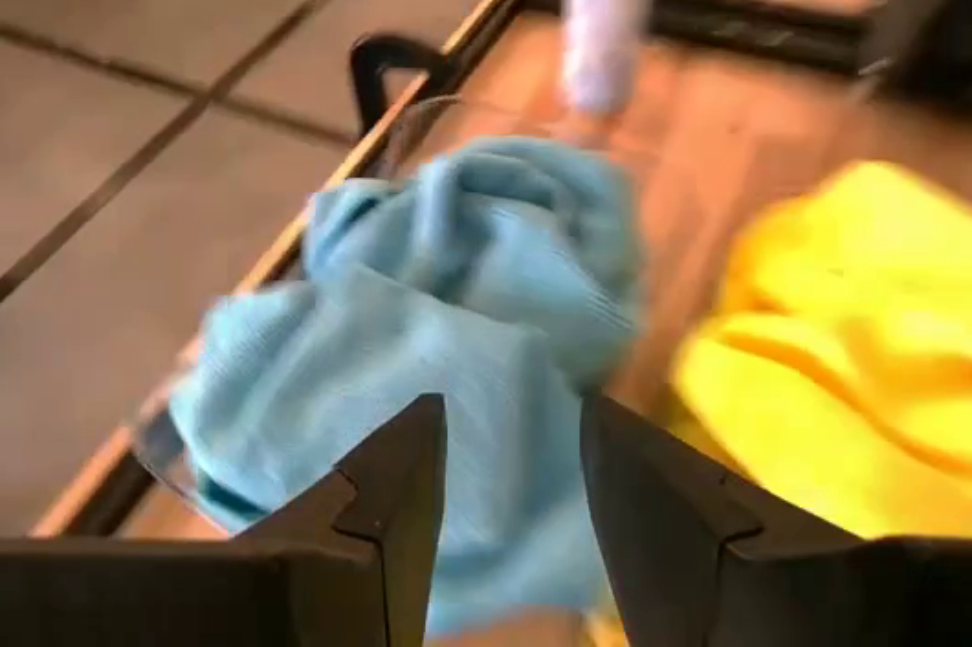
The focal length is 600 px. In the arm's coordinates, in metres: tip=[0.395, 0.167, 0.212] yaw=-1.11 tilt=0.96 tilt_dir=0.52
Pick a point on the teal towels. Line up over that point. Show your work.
Teal towels: at (424, 336)
Spot straight below the gripper: (529, 557)
Offset right in the picture ≈ -0.033 m
Offset up in the picture ≈ 0.073 m
Picture right, in the arm's axes = (cos(yaw), sin(yaw)) = (cos(-1.11), sin(-1.11)) = (0.445, -0.896)
Picture up, in the arm's axes = (-sin(yaw), cos(yaw)) = (0.896, 0.445)
Move = offset right · picture right + offset up · picture up = -0.033 · (0.445, -0.896) + 0.073 · (0.896, 0.445) = (0.051, 0.062) m
Target = tip + move = (0.395, 0.167) + (0.051, 0.062) = (0.446, 0.229) m
Distance to move = √(0.051² + 0.062²) = 0.080 m
Lined up before the move (within 0.02 m)? 0.080 ≥ 0.02, so no
